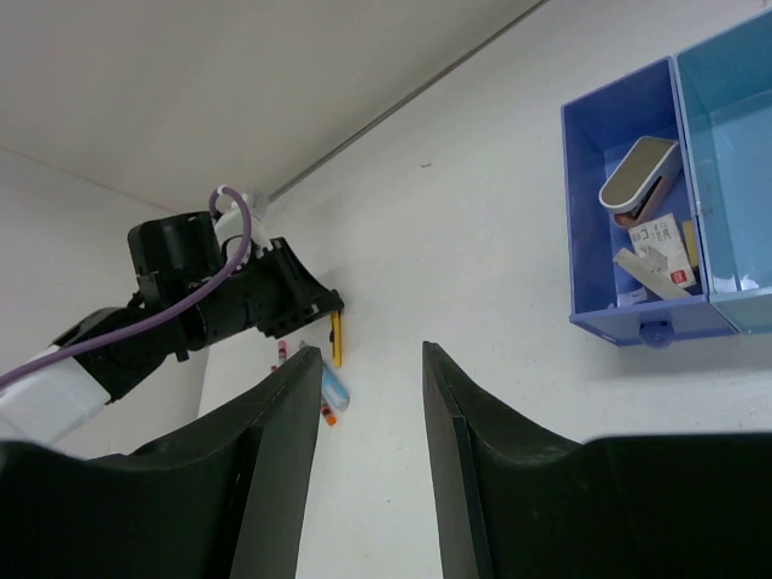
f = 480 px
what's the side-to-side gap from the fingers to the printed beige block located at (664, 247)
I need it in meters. right by 0.188 meters
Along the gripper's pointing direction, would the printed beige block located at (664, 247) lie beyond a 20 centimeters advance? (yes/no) no
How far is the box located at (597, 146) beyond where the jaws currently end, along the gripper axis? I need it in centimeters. 24.6 centimeters
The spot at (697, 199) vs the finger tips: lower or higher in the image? higher
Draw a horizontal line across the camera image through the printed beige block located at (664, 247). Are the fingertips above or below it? below
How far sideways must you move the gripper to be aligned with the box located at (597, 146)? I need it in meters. right by 0.171 meters
